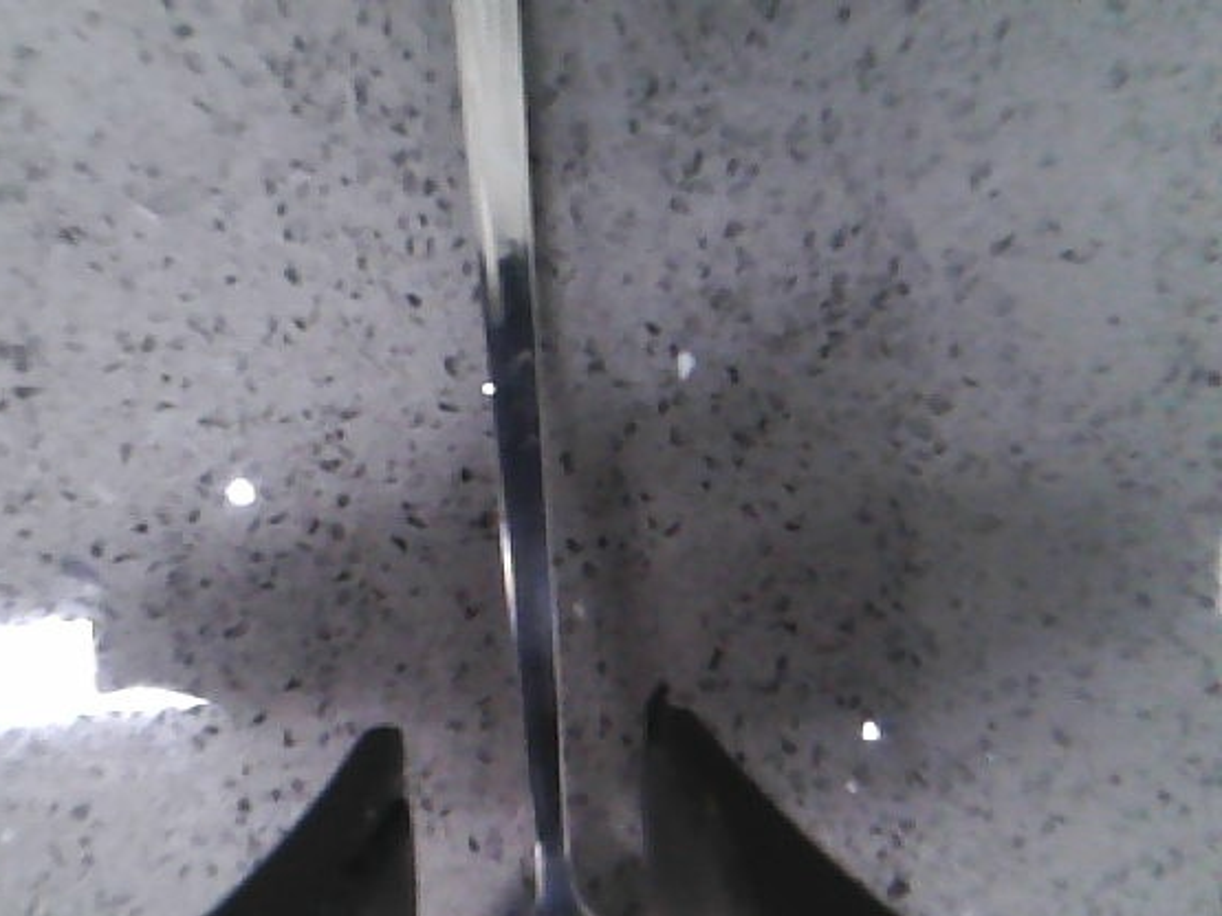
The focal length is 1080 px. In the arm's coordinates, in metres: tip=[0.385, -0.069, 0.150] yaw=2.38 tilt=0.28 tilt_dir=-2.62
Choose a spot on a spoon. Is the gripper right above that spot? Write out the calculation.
Spoon: pixel (522, 553)
Going straight down, the gripper lands at: (514, 704)
Error right in the image ≈ 0.002 m
Error up in the image ≈ 0.021 m
Image right, in the arm's axes = (cos(yaw), sin(yaw)) = (cos(2.38), sin(2.38)) = (-0.724, 0.690)
Image up, in the arm's axes = (-sin(yaw), cos(yaw)) = (-0.690, -0.724)
Move = error right · image right + error up · image up = 0.002 · (-0.724, 0.690) + 0.021 · (-0.690, -0.724) = (-0.016, -0.014) m
Target = tip + move = (0.385, -0.069) + (-0.016, -0.014) = (0.369, -0.083) m
Length of the move = √((-0.016)² + (-0.014)²) = 0.021 m
Lined up (within 0.02 m)? 0.021 ≥ 0.02, so no
